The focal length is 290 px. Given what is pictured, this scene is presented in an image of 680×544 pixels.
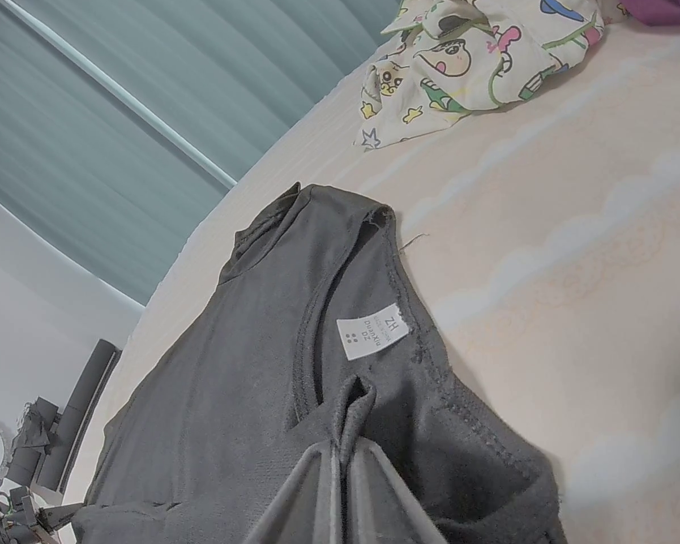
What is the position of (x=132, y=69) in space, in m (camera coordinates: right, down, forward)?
(-1.087, -1.093, 1.171)

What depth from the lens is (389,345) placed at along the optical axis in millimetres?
126

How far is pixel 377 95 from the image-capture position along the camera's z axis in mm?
293

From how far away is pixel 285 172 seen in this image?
579mm

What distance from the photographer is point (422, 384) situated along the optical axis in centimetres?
10.0

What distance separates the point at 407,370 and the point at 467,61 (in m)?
0.22

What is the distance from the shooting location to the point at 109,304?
209.4 centimetres

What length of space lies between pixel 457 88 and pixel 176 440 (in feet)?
1.21

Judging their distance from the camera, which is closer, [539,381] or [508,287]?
[539,381]

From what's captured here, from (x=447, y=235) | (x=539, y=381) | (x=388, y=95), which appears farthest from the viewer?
(x=388, y=95)

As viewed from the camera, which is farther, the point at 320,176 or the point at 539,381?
the point at 320,176

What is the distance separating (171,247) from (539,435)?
89.44 inches

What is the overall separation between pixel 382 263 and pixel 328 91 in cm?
148.9

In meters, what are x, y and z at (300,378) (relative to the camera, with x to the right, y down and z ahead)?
(-0.021, 0.057, 0.149)

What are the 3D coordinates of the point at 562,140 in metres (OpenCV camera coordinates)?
(0.116, -0.070, 0.125)

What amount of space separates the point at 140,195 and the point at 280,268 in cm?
194.2

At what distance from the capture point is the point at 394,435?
3.67 inches

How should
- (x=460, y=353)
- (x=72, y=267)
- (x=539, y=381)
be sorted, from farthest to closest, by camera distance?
(x=72, y=267), (x=460, y=353), (x=539, y=381)

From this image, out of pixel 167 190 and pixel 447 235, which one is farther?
pixel 167 190

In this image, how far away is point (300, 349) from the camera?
16.4 cm

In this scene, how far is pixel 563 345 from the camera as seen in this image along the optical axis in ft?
0.26

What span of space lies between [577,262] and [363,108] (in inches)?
11.98

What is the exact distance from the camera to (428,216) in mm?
168
